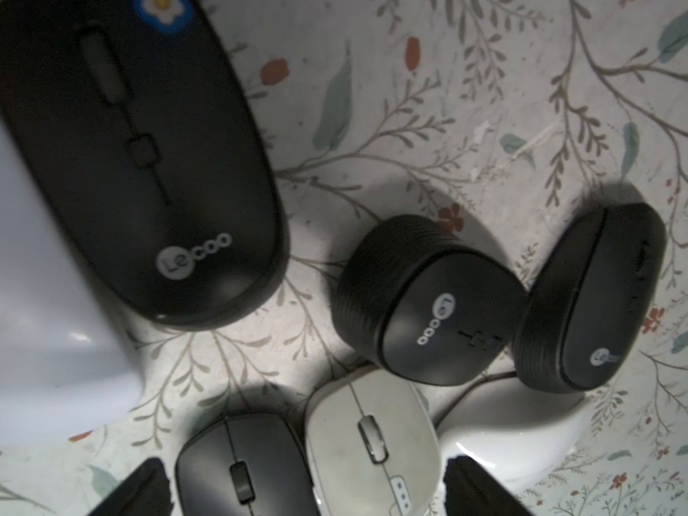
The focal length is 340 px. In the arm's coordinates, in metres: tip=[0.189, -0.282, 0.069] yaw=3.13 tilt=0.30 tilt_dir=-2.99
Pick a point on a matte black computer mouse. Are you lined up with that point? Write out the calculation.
Matte black computer mouse: pixel (591, 293)
Where the gripper would land: (264, 350)
Gap right in the image ≈ 0.150 m
Gap up in the image ≈ 0.018 m
Image right, in the arm's axes = (cos(yaw), sin(yaw)) = (cos(3.13), sin(3.13)) = (-1.000, 0.012)
Image up, in the arm's axes = (-sin(yaw), cos(yaw)) = (-0.012, -1.000)
Move = gap right * image right + gap up * image up = 0.150 * (-1.000, 0.012) + 0.018 * (-0.012, -1.000) = (-0.150, -0.016) m
Goal = tip + move = (0.189, -0.282) + (-0.150, -0.016) = (0.039, -0.298) m
Length of the move = sqrt((-0.150)^2 + (-0.016)^2) = 0.151 m
Lined up (within 0.02 m)? 0.151 >= 0.02, so no
